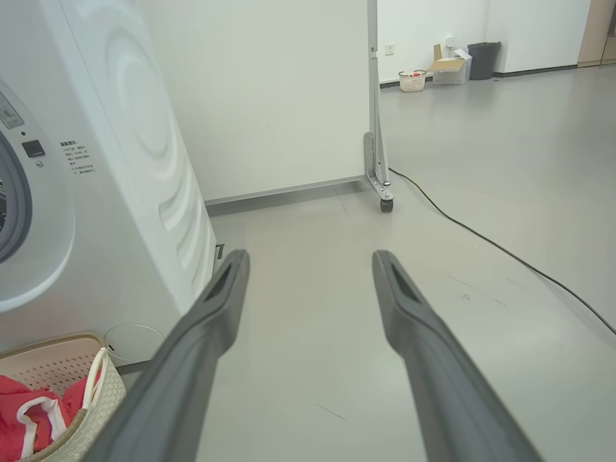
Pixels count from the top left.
* **camera range to the wheeled partition at column 375, row 128:** 109.6 cm
* **camera range to the washing machine at column 99, row 160:** 42.2 cm
* **camera range to the spot at column 110, row 374:** 48.6 cm
* **camera range to the spot at column 348, row 328:** 67.3 cm
* **camera range to the spot at column 408, row 430:** 47.8 cm
* **camera range to the spot at column 212, row 330:** 8.2 cm
* **estimated 3D distance, the wheeled partition at column 375, row 128 to the spot at column 212, row 330:** 110.8 cm
* **range to the spot at column 449, row 162:** 138.6 cm
